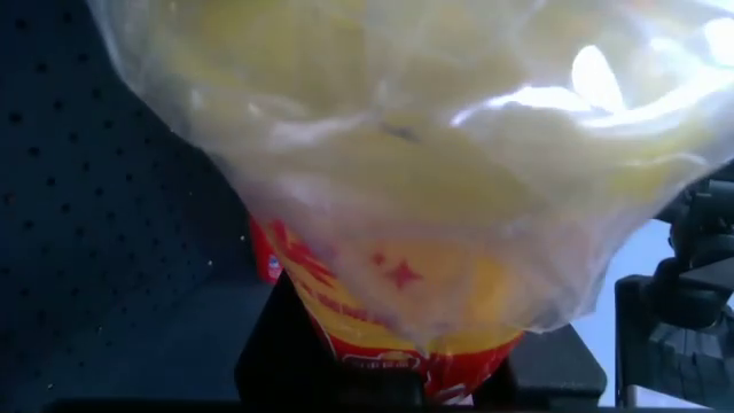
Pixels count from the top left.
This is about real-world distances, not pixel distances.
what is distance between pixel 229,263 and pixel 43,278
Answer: 19.4 cm
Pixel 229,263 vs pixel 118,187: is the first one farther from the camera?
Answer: Yep.
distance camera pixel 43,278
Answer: 27.7 cm from the camera.
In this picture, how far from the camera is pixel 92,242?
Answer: It's 30.1 cm away.
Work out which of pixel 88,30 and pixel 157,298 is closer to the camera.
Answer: Looks like pixel 88,30.
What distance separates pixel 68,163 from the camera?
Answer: Roughly 26.5 cm from the viewpoint.
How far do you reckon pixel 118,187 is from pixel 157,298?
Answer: 13.1 cm or so.
